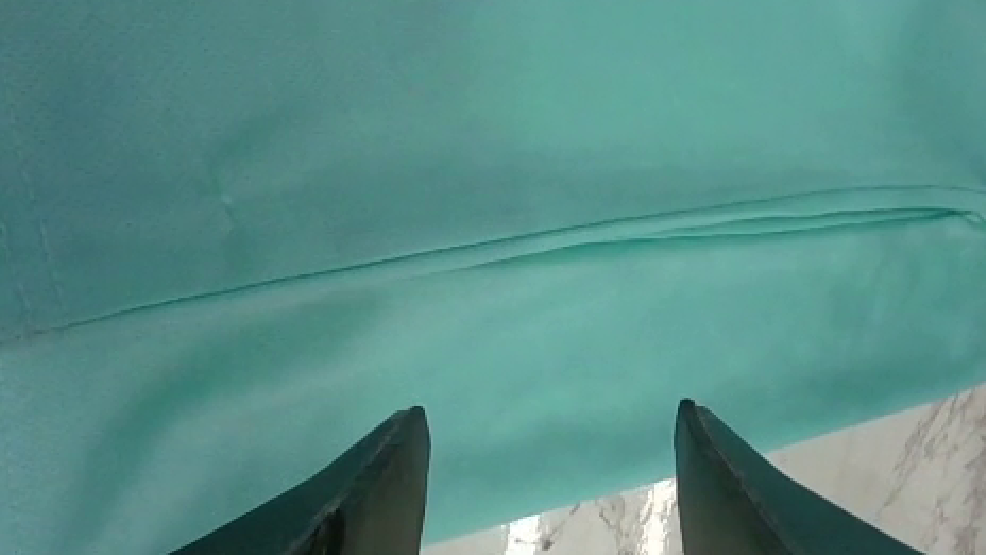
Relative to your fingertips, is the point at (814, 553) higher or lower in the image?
Lower

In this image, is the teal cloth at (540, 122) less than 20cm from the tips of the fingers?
Yes

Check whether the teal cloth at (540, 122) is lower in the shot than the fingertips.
No

